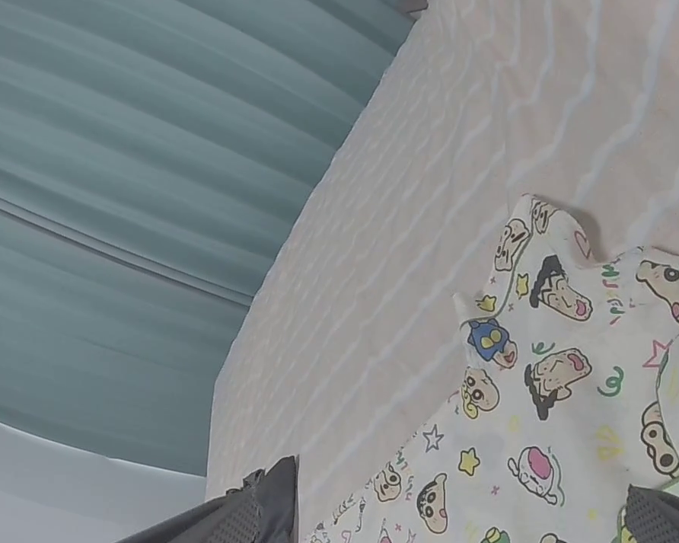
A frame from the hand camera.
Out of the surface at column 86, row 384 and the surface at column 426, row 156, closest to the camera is the surface at column 426, row 156.
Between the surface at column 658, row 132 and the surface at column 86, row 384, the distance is 2.536 meters.
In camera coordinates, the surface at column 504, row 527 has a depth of 0.242 meters.
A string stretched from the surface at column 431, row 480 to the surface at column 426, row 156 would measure 0.478 meters.
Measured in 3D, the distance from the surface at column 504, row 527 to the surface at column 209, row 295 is 1.764 meters.
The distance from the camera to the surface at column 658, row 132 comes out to 0.234 meters.
